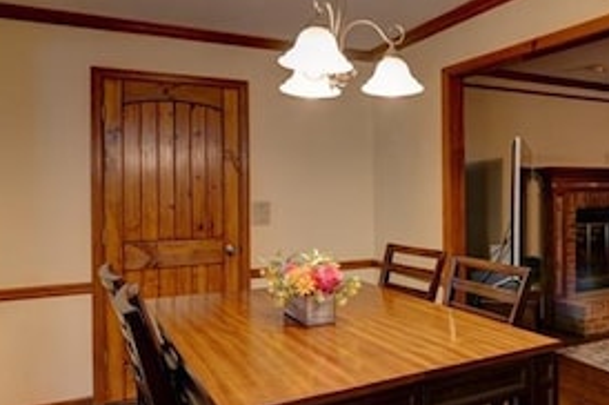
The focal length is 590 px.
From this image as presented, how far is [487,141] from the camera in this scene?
204 inches

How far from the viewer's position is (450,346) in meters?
1.67

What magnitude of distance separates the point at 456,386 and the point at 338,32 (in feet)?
4.20

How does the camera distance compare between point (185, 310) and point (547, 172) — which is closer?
point (185, 310)

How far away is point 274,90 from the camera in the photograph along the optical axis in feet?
14.1

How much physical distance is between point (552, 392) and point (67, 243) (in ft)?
10.3

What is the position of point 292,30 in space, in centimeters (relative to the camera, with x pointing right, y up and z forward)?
(-4, 113, 397)

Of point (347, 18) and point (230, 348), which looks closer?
point (230, 348)

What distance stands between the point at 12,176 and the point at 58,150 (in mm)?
273

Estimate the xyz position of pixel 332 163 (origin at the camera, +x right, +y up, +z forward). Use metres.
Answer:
(0.24, 0.29, 4.42)

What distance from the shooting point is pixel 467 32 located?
3336 millimetres

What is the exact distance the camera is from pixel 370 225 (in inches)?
178

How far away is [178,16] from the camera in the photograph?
381 cm

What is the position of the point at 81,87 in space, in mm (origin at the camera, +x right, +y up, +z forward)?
(-1268, 692, 3940)

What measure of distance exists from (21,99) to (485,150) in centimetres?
347

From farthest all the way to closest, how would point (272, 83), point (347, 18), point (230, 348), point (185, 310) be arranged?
point (272, 83), point (347, 18), point (185, 310), point (230, 348)

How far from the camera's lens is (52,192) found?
3.91m

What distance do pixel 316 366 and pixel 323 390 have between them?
0.20 meters

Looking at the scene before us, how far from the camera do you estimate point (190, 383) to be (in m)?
1.67

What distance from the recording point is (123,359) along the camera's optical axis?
401 cm

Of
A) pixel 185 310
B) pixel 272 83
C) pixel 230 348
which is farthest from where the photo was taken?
pixel 272 83

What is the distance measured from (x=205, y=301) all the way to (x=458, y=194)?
65.8 inches

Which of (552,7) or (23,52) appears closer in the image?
(552,7)
